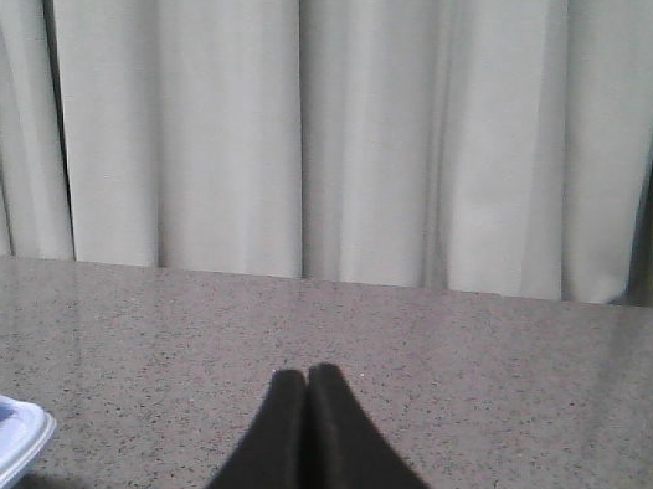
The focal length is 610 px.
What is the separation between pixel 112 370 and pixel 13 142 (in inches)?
13.63

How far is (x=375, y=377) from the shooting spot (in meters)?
0.510

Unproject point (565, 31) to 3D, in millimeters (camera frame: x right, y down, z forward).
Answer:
(238, -212, 620)

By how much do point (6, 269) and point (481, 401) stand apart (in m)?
0.529

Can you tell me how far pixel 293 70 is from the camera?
25.54 inches

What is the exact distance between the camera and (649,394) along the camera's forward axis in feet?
1.689

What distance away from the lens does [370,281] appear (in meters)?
0.709

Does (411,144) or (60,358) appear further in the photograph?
(411,144)

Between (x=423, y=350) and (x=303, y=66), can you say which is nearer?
(x=423, y=350)

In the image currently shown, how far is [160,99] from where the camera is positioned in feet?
2.240

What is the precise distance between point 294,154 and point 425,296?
214mm

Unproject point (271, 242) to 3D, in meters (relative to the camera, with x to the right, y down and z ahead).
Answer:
(-0.064, -0.002, 0.699)

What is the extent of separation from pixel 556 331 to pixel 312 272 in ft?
0.904

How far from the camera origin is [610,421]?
0.473 m

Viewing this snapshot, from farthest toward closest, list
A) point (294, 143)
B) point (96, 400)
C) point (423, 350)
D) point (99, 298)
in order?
point (294, 143) > point (99, 298) > point (423, 350) > point (96, 400)

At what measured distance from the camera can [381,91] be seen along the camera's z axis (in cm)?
64.4

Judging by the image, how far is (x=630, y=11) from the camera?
0.622 metres

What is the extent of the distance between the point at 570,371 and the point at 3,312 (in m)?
0.529

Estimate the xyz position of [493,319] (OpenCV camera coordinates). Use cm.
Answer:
(17.2, 7.7, 63.4)

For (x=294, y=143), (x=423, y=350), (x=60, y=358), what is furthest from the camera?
(x=294, y=143)

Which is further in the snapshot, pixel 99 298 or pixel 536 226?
pixel 536 226

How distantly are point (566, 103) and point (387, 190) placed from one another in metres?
0.205

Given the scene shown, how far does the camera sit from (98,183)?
686 millimetres
